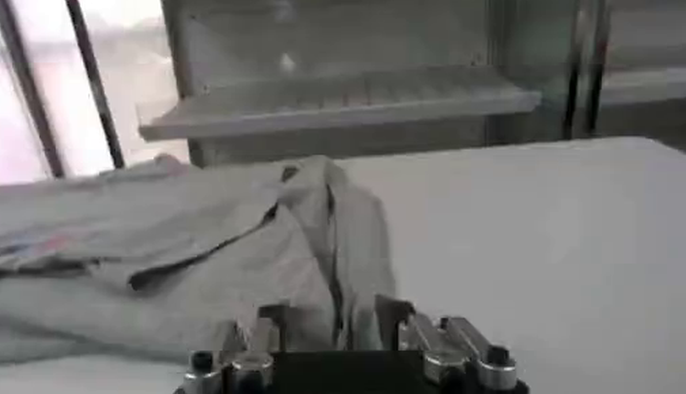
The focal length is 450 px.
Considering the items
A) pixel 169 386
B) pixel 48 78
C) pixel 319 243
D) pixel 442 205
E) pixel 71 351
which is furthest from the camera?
pixel 48 78

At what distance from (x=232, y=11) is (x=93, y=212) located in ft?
3.38

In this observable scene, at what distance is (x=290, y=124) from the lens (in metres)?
1.00

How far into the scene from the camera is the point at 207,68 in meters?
1.34

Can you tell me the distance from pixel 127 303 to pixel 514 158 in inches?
14.73

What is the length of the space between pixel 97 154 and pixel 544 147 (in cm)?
170.1

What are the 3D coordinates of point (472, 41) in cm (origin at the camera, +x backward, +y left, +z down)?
(-129.2, -36.0, -43.3)

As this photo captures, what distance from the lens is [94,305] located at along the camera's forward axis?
25.1 cm

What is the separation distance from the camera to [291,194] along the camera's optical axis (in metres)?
0.34

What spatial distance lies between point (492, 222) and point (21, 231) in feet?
1.29

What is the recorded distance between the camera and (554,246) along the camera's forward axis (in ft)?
0.98

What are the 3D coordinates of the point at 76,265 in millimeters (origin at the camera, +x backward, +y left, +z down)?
(-288, 177, 45)

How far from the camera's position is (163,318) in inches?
9.28

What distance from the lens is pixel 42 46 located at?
1.57m

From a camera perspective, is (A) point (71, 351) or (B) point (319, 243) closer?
(A) point (71, 351)

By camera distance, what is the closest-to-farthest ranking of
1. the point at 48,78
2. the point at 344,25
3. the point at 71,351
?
the point at 71,351, the point at 344,25, the point at 48,78

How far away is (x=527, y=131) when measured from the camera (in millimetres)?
1115

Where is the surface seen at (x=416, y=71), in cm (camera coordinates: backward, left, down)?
(-128.8, -20.4, -35.0)

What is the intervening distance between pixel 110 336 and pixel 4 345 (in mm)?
65

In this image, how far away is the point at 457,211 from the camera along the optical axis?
36.1cm

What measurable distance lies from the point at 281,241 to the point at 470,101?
2.622ft

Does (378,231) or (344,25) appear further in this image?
(344,25)
